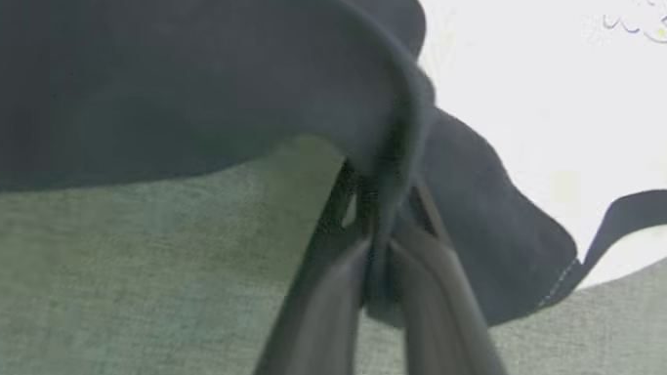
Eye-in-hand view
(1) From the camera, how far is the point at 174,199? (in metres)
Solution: Roughly 0.124 metres.
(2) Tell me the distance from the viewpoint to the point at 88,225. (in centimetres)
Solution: Roughly 11.6 centimetres.
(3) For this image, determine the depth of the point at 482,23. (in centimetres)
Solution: Roughly 17.8 centimetres.
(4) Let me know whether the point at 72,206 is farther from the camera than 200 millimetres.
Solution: No.
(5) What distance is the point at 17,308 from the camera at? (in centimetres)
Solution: Roughly 11.0 centimetres.
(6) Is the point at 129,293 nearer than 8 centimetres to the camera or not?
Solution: No.
